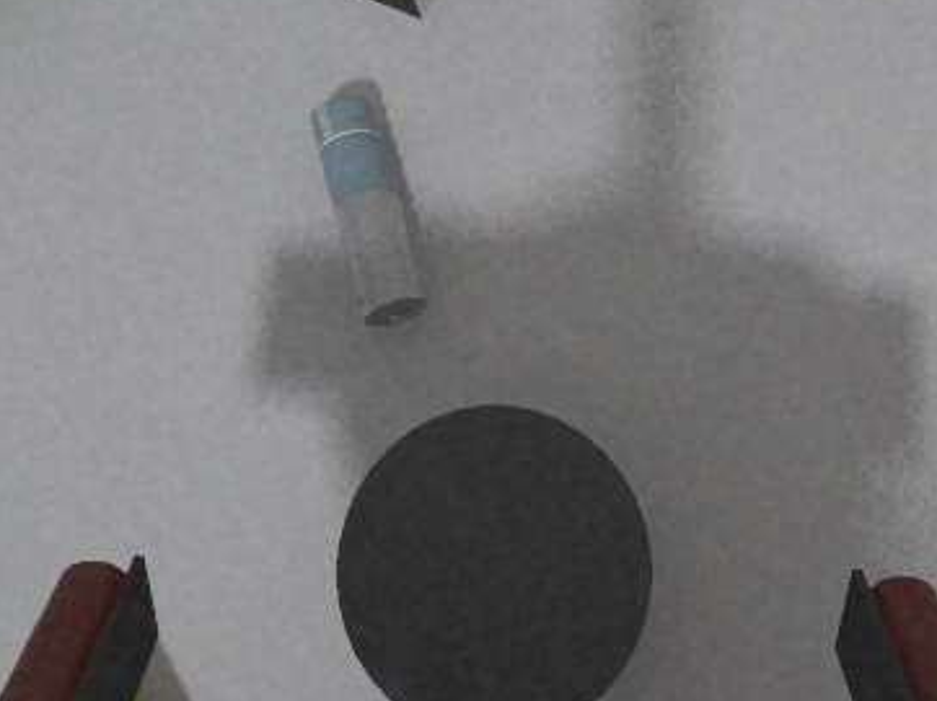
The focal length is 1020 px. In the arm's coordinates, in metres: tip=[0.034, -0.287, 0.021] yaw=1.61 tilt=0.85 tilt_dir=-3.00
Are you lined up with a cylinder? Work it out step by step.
Cylinder: at (493, 572)
Spot straight below the gripper: (524, 604)
Error right in the image ~ -0.005 m
Error up in the image ~ 0.004 m
Image right, in the arm's axes = (cos(yaw), sin(yaw)) = (cos(1.61), sin(1.61)) = (-0.039, 0.999)
Image up, in the arm's axes = (-sin(yaw), cos(yaw)) = (-0.999, -0.039)
Move = error right * image right + error up * image up = -0.005 * (-0.039, 0.999) + 0.004 * (-0.999, -0.039) = (-0.004, -0.005) m
New position = tip + move = (0.034, -0.287) + (-0.004, -0.005) = (0.030, -0.292) m
Length of the move = sqrt((-0.004)**2 + (-0.005)**2) = 0.006 m
Lined up (within 0.02 m)? 0.006 < 0.02, so yes
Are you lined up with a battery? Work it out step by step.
Battery: at (368, 213)
Spot straight below the gripper: (524, 604)
Error right in the image ~ -0.035 m
Error up in the image ~ 0.076 m
Image right, in the arm's axes = (cos(yaw), sin(yaw)) = (cos(1.61), sin(1.61)) = (-0.039, 0.999)
Image up, in the arm's axes = (-sin(yaw), cos(yaw)) = (-0.999, -0.039)
Move = error right * image right + error up * image up = -0.035 * (-0.039, 0.999) + 0.076 * (-0.999, -0.039) = (-0.075, -0.038) m
New position = tip + move = (0.034, -0.287) + (-0.075, -0.038) = (-0.041, -0.325) m
Length of the move = sqrt((-0.075)**2 + (-0.038)**2) = 0.084 m
Lined up (within 0.02 m)? 0.084 >= 0.02, so no
